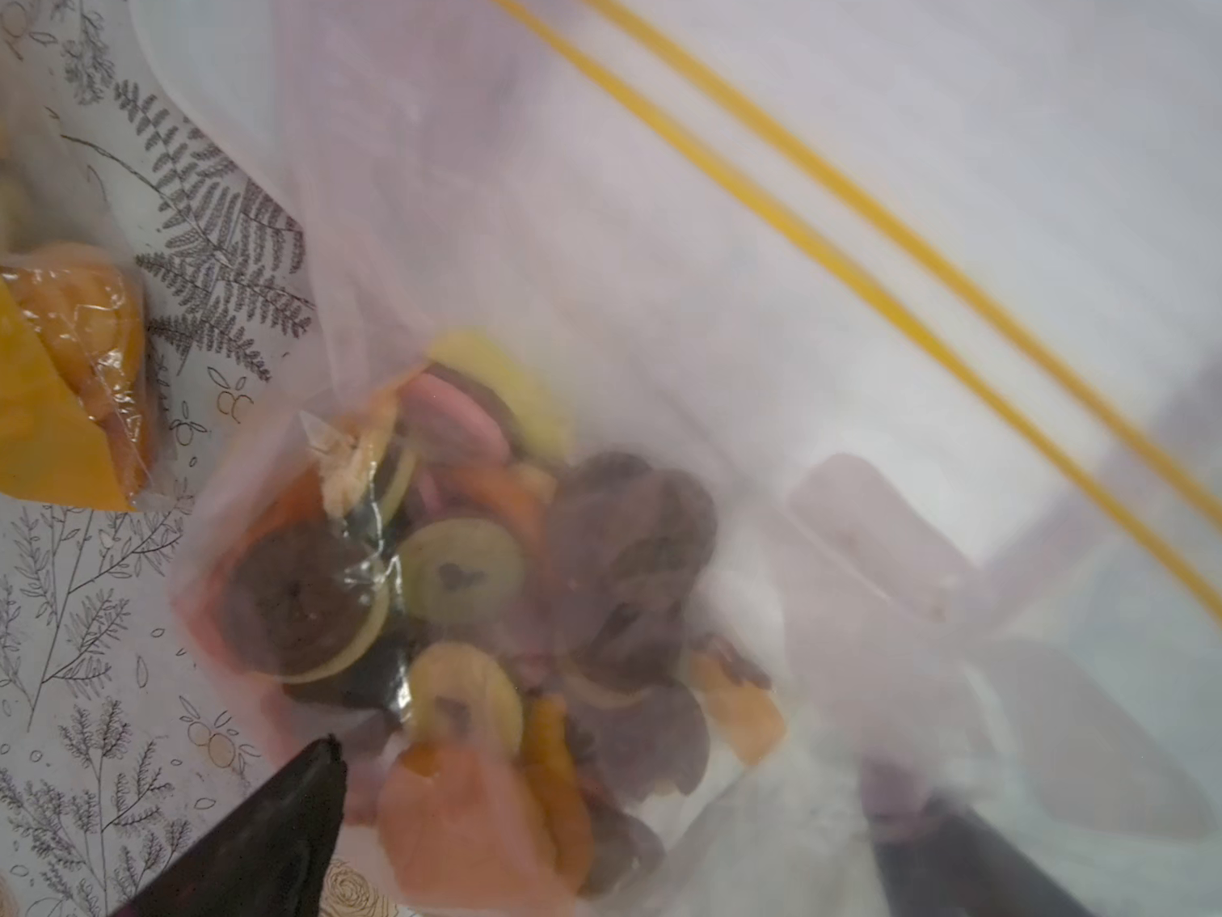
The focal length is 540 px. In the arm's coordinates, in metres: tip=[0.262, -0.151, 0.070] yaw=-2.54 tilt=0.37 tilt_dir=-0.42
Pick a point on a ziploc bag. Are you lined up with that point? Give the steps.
Ziploc bag: at (1, 311)
Spot straight below the gripper: (649, 619)
Gap right in the picture ≈ -0.159 m
Gap up in the picture ≈ 0.078 m
Picture right, in the arm's axes = (cos(yaw), sin(yaw)) = (cos(-2.54), sin(-2.54)) = (-0.824, -0.566)
Picture up, in the arm's axes = (-sin(yaw), cos(yaw)) = (0.566, -0.824)
Move = gap right · picture right + gap up · picture up = -0.159 · (-0.824, -0.566) + 0.078 · (0.566, -0.824) = (0.175, 0.026) m
Target = tip + move = (0.262, -0.151) + (0.175, 0.026) = (0.437, -0.125) m
Length of the move = √(0.175² + 0.026²) = 0.177 m
Lined up (within 0.02 m)? 0.177 ≥ 0.02, so no
